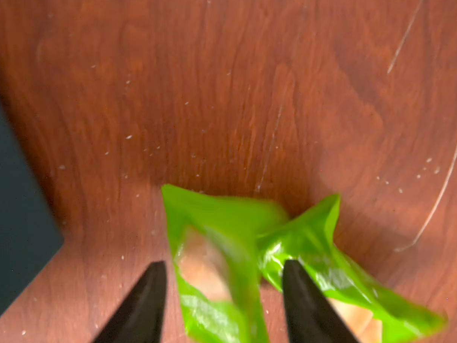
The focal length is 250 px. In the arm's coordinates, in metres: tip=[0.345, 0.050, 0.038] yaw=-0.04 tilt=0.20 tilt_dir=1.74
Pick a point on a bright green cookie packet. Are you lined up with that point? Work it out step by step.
Bright green cookie packet: at (399, 322)
Going straight down, the gripper lands at: (229, 278)
Offset right in the image: about 0.067 m
Offset up in the image: about -0.016 m
Image right, in the arm's axes = (cos(yaw), sin(yaw)) = (cos(-0.04), sin(-0.04)) = (0.999, -0.040)
Image up, in the arm's axes = (-sin(yaw), cos(yaw)) = (0.040, 0.999)
Move = offset right * image right + offset up * image up = 0.067 * (0.999, -0.040) + (-0.016) * (0.040, 0.999) = (0.066, -0.019) m
New position = tip + move = (0.345, 0.050) + (0.066, -0.019) = (0.411, 0.031) m
Distance to move = sqrt(0.066^2 + (-0.019)^2) = 0.069 m
Lined up (within 0.02 m)? 0.069 >= 0.02, so no
